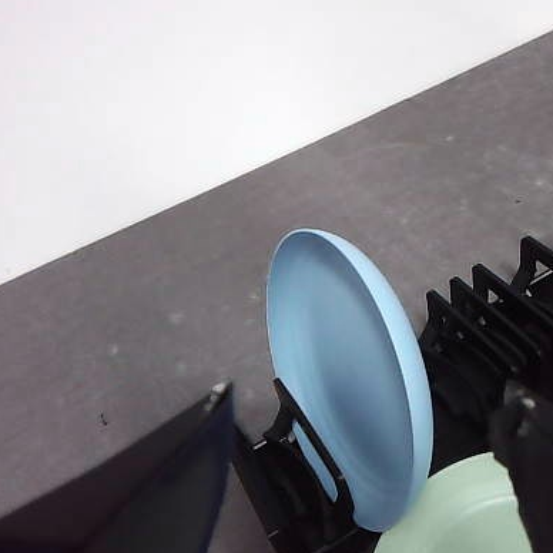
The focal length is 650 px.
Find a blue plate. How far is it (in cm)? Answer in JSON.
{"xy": [344, 345], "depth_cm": 45.9}
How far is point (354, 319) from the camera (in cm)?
43.9
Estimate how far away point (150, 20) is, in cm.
70.8
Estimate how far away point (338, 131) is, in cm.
89.2
